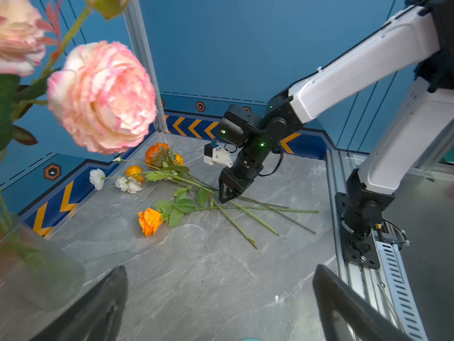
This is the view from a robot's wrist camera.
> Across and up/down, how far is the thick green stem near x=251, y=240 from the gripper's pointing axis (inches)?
3.1 inches right, 10.9 inches down
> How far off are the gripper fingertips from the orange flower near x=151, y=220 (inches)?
17.0 inches
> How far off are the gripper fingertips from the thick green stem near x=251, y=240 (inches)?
16.0 inches
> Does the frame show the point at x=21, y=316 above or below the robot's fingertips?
below
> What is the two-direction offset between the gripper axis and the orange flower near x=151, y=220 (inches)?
6.7 inches left, 9.6 inches down
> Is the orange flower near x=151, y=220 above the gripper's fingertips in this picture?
yes
